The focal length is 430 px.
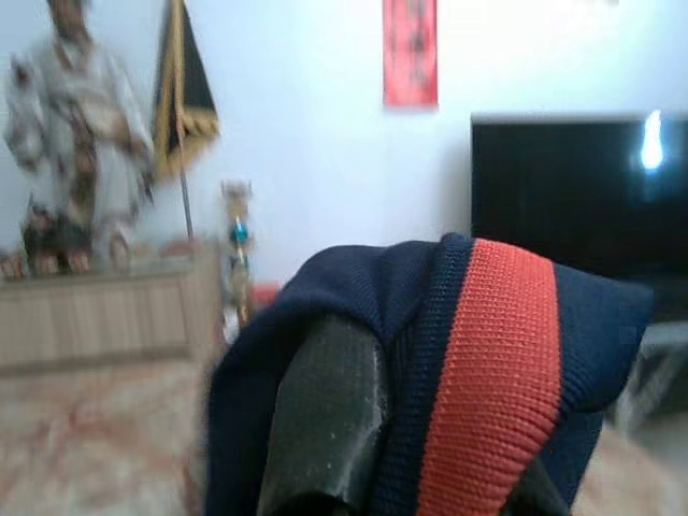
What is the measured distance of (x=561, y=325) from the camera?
2.58 inches

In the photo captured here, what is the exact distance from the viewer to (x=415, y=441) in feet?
0.191

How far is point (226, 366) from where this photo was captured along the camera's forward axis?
3.62 inches

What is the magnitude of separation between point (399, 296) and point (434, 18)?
150.9 centimetres

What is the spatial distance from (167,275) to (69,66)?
2.517ft

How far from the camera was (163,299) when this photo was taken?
0.855 meters

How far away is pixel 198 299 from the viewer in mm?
1027

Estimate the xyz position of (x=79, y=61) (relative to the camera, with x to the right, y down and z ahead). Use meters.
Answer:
(-0.741, -0.554, 1.183)

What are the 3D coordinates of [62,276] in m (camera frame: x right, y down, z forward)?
(-0.549, 0.029, 0.828)

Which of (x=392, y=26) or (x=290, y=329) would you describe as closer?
(x=290, y=329)

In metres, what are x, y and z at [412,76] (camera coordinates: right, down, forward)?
(0.211, -0.590, 1.373)

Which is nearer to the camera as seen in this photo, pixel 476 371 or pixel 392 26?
pixel 476 371

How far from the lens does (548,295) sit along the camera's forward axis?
0.069 metres

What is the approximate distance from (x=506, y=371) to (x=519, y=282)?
0.056 feet

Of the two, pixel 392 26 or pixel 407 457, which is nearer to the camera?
pixel 407 457

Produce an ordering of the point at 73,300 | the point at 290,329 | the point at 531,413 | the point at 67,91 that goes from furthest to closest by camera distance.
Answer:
the point at 67,91 → the point at 73,300 → the point at 290,329 → the point at 531,413

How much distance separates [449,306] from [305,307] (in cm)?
2.7

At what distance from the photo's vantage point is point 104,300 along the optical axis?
83.4cm

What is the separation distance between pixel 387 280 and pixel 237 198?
1289 mm

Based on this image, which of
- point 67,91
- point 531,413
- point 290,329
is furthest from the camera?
point 67,91

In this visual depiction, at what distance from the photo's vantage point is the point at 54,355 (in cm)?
83.7

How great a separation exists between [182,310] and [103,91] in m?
0.739

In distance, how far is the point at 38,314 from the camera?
0.820 metres
